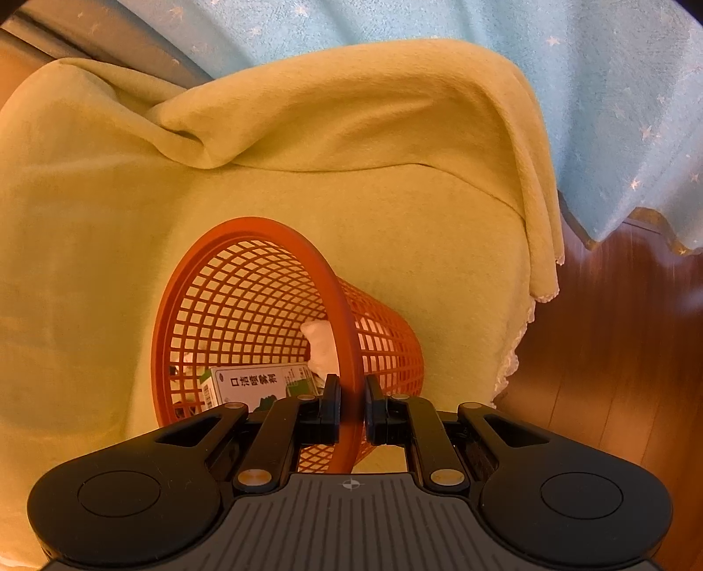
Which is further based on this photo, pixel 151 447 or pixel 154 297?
pixel 154 297

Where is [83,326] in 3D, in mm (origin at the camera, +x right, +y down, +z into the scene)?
(-448, 38, 419)

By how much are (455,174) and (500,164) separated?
0.212ft

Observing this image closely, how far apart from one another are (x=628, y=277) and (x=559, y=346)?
0.825 feet

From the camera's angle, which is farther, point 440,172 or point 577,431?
point 577,431

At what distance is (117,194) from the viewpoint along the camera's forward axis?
42.1cm

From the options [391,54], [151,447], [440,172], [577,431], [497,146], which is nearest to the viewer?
[151,447]

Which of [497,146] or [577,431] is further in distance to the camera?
[577,431]

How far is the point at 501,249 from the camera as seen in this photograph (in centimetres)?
34.0

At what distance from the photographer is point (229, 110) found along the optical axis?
0.362 metres

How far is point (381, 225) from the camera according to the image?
1.261 feet

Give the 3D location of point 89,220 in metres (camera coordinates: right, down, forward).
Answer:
(-0.416, -0.134, 0.393)

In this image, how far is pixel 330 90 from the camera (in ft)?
0.939

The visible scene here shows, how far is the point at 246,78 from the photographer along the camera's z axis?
31.6 cm

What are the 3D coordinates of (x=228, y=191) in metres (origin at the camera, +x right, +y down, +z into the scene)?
(-0.205, -0.191, 0.509)

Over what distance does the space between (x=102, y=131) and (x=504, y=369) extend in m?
0.738

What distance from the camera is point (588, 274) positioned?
0.598m

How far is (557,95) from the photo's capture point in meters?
0.341

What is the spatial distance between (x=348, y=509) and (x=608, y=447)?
30.38 inches

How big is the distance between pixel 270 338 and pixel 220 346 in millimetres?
46

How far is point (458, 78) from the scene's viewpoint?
0.728 ft

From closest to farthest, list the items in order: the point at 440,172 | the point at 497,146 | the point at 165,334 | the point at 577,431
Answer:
the point at 165,334 → the point at 497,146 → the point at 440,172 → the point at 577,431

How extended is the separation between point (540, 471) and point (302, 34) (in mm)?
523
